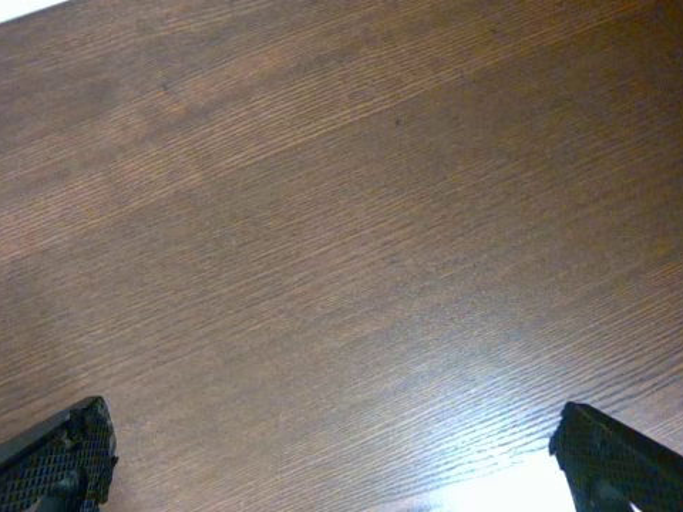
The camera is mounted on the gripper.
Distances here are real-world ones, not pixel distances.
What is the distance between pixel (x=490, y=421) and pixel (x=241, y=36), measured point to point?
My estimate is 326 millimeters.
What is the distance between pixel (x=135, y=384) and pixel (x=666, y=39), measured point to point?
My estimate is 468 millimeters.
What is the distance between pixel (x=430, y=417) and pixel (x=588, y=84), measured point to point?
My estimate is 274 millimeters.
